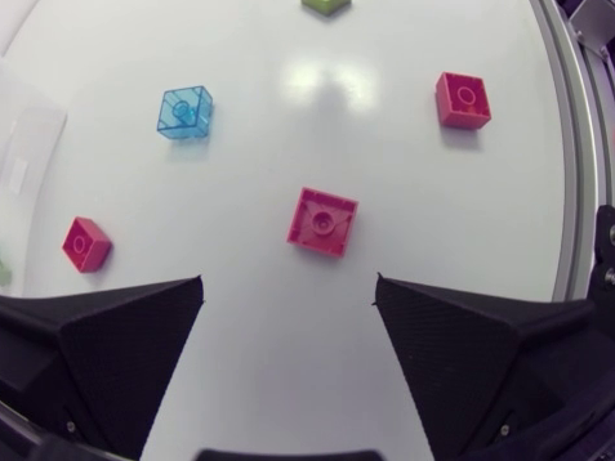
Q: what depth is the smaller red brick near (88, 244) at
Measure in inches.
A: 6.9 in
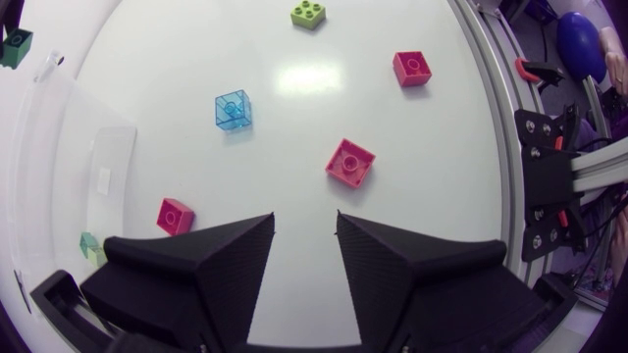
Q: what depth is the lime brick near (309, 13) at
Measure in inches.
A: 8.9 in
